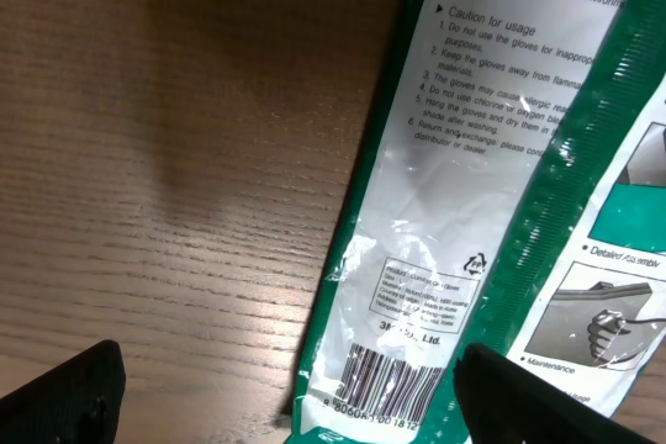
1. From where this photo was taken, how far away is the barcode (cm)?
15.8
2. I need the width of the barcode. Give it in cm.
3.6
